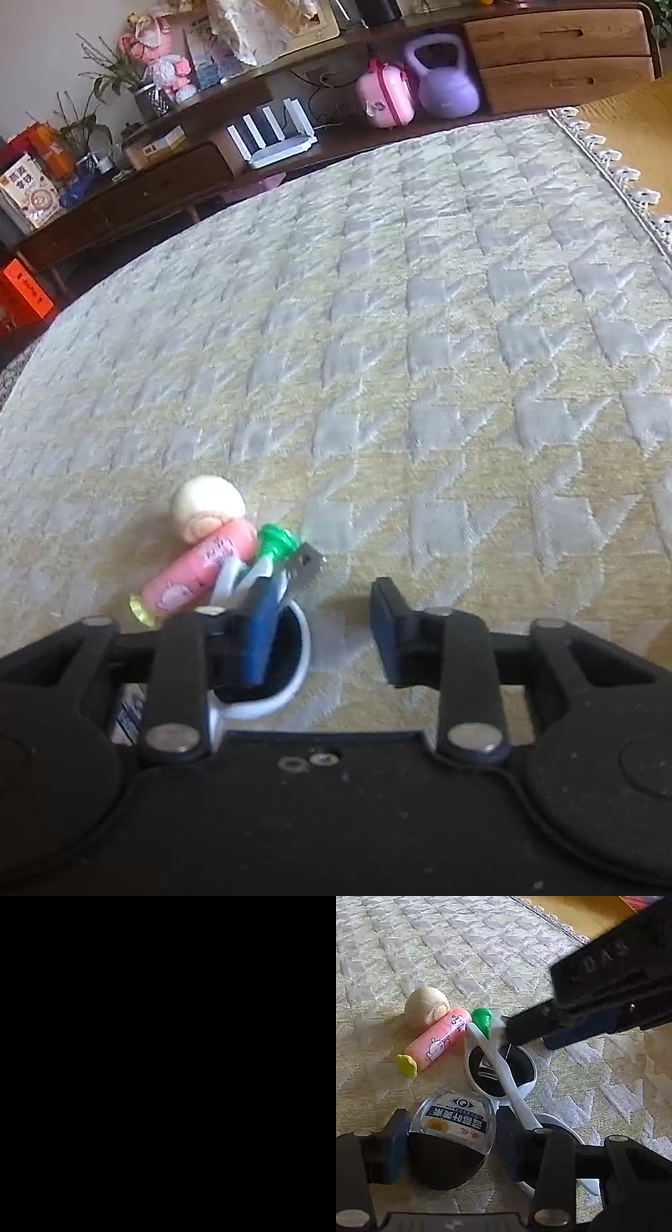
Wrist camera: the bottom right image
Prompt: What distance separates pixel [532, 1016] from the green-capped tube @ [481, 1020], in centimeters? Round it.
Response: approximately 5 centimeters

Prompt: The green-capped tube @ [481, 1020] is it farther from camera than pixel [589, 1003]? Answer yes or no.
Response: yes

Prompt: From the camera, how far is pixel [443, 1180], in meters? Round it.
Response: approximately 0.14 meters

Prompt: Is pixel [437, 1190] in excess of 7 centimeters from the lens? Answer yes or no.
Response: yes

